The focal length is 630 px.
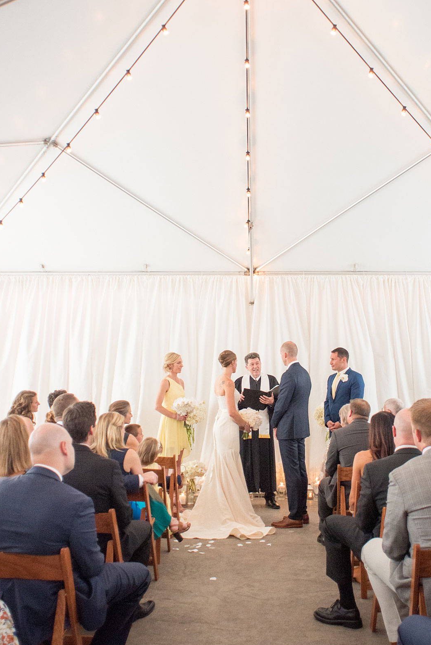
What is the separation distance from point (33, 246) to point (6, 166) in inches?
82.7

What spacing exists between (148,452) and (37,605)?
288cm

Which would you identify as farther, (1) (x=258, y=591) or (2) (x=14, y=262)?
(2) (x=14, y=262)

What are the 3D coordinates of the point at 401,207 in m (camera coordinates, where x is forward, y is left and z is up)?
(7.70, -2.35, 1.46)

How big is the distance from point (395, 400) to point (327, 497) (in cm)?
127

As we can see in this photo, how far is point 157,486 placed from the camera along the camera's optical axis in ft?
21.6

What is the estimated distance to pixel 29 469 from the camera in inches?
119

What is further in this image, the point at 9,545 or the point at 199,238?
the point at 199,238

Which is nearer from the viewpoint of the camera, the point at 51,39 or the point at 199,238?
the point at 51,39

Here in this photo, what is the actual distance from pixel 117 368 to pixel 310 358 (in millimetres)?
2875

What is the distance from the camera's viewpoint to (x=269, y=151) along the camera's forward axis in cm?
677

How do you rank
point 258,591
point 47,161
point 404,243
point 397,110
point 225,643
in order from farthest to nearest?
point 404,243, point 47,161, point 397,110, point 258,591, point 225,643

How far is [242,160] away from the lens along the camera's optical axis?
6.97 meters

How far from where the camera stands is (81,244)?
29.2 feet

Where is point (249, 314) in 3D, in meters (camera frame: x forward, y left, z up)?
(9.48, -0.52, 0.14)

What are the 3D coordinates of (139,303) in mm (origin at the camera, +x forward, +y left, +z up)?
(9663, 1152, 304)

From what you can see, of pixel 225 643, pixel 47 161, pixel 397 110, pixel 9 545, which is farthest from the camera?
pixel 47 161

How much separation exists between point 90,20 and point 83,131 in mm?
1755

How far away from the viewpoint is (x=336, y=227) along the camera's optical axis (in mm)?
8246

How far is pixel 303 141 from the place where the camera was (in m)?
6.55

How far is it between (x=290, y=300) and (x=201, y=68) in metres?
4.44

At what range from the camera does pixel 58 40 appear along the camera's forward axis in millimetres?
5151

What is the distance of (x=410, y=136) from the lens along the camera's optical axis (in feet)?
21.1
